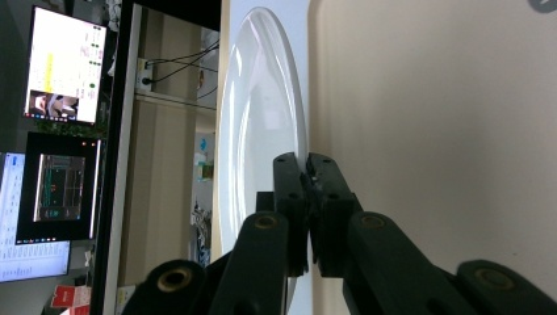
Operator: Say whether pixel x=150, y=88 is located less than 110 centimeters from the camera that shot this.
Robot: No
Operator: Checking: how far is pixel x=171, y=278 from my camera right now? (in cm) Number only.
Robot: 5.8
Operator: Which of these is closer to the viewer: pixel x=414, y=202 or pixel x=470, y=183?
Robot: pixel x=470, y=183
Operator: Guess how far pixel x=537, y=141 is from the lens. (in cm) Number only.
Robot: 14.9
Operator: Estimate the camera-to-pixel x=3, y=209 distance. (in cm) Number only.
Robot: 302.4
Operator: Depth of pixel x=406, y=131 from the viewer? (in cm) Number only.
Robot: 21.1
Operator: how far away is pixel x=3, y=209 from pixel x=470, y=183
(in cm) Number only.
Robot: 421.2
